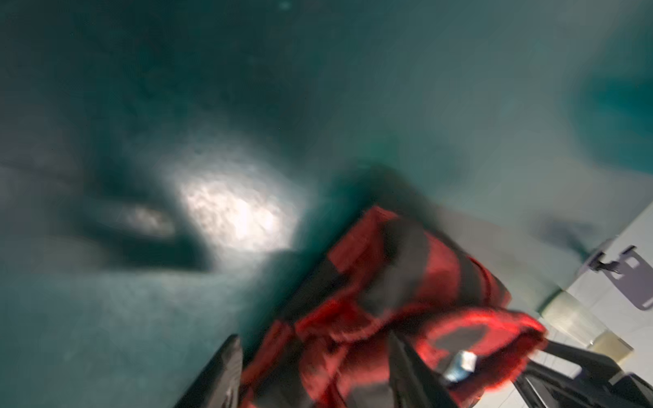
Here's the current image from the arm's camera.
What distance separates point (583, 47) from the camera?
0.139 m
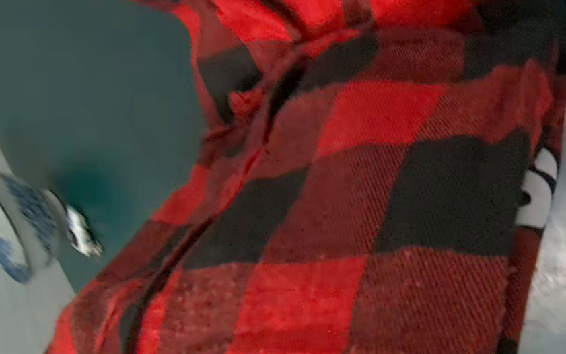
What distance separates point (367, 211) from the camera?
0.121 m
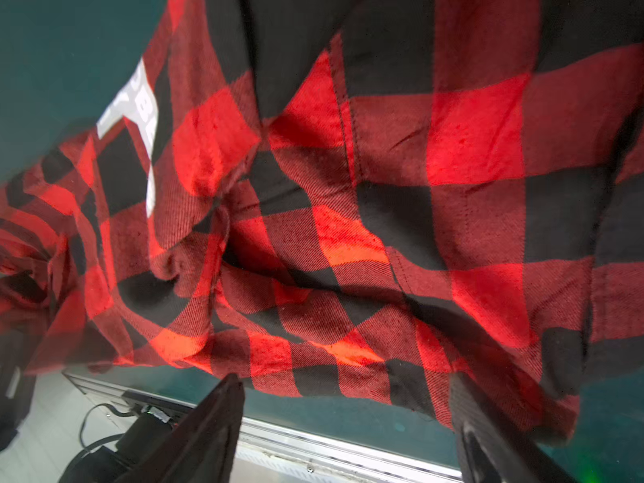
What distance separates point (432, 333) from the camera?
0.157 m
